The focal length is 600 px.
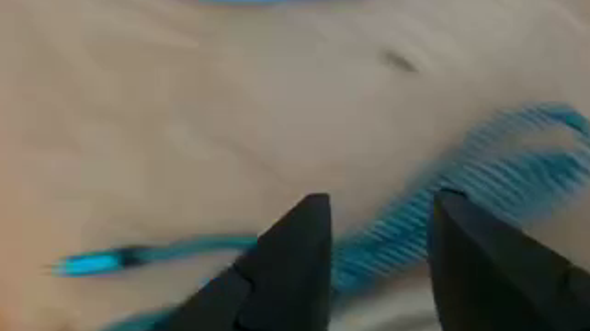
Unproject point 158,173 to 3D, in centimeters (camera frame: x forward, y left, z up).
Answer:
(18.2, 4.1, -0.2)

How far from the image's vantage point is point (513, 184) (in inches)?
5.80

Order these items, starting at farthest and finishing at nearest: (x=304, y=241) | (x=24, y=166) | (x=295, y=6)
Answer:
(x=24, y=166)
(x=295, y=6)
(x=304, y=241)

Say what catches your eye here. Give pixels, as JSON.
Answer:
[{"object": "teal braided cable", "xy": [500, 175]}]

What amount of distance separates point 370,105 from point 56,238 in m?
0.111

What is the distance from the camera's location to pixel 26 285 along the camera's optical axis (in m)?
0.201

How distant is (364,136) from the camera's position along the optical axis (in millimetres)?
162

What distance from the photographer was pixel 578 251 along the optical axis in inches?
5.86

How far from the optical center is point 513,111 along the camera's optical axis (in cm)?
14.8

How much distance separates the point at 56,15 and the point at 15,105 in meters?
0.033

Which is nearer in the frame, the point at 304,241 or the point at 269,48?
the point at 304,241

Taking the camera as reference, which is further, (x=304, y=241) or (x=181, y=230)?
(x=181, y=230)

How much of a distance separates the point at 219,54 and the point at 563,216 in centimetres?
10.3

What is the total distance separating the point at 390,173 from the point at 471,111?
2.7 centimetres

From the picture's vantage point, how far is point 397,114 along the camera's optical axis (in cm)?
15.8

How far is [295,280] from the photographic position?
0.071 meters

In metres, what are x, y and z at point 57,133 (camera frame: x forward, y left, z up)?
(0.191, 0.075, 0.011)

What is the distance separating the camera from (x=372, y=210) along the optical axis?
163 millimetres
